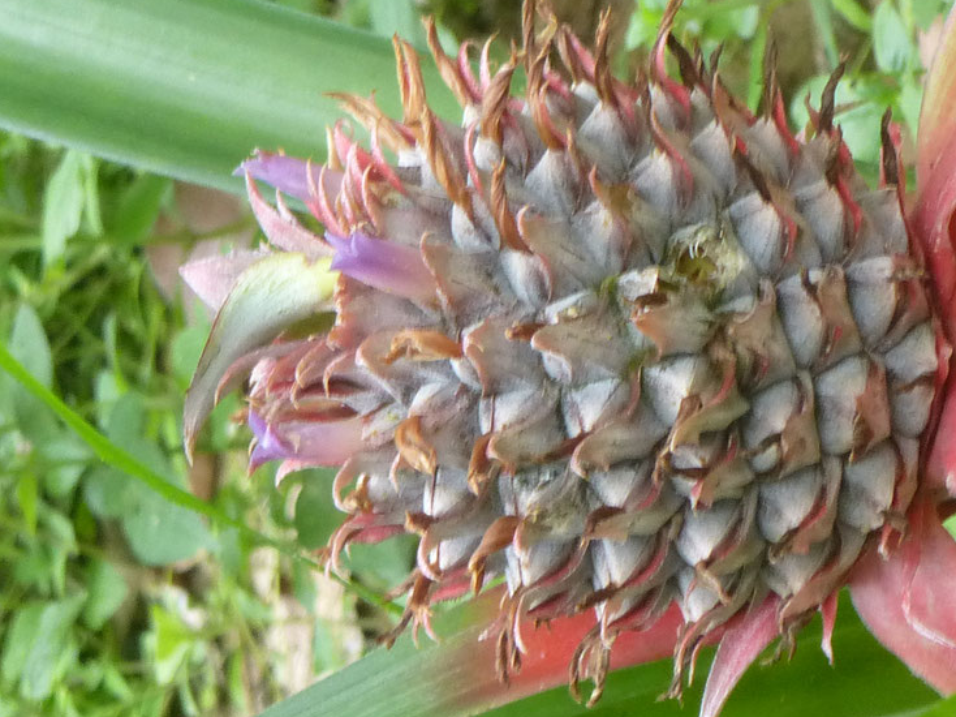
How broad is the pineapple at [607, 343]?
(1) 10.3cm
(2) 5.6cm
1
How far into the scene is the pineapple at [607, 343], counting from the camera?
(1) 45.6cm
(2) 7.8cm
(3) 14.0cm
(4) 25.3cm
1
